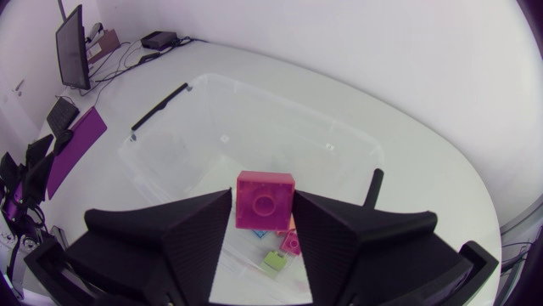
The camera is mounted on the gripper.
1. What's the distance to the pink brick near (265,200) from the camera position? Measure in millimeters.
125
2. What's the distance to point (410,76) from the camera position? Measure in millimeters.
394
3. What's the distance to point (333,53) from the camera position? Measure in millimeters.
508
